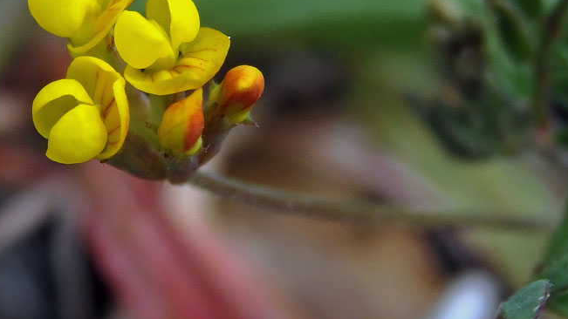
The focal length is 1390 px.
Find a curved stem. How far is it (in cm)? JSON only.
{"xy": [356, 207], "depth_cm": 8.3}
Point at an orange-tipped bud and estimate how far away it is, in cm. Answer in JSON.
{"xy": [183, 125], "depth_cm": 7.1}
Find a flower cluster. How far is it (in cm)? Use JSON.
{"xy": [148, 78], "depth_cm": 7.2}
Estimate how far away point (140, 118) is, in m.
0.076
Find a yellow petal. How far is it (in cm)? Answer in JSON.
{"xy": [185, 65], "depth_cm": 7.2}
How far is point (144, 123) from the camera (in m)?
0.076
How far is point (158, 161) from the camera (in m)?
0.074
